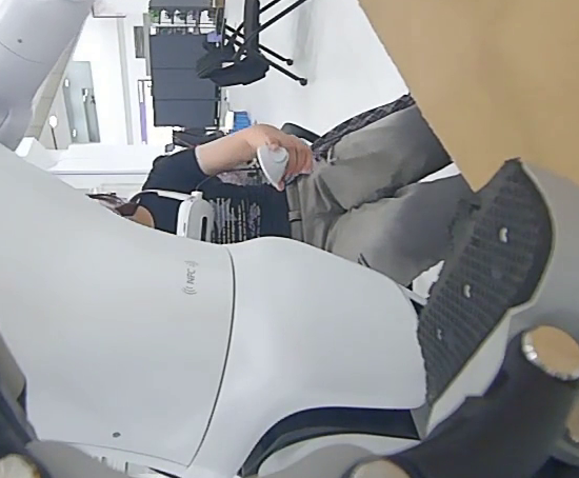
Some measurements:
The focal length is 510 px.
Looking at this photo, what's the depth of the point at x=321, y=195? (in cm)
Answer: 119.9
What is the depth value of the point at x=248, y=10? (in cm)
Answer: 345.5
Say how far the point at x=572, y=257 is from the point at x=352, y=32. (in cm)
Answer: 267.1
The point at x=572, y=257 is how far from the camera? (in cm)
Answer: 8.5
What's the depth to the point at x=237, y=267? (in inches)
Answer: 19.3
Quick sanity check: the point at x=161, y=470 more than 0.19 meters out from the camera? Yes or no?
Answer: yes
